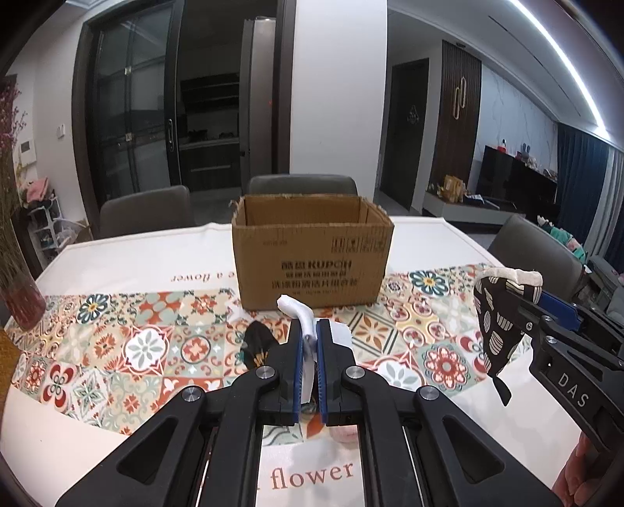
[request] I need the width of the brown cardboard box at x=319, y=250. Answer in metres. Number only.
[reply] 0.224
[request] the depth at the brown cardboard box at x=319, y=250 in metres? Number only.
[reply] 0.334
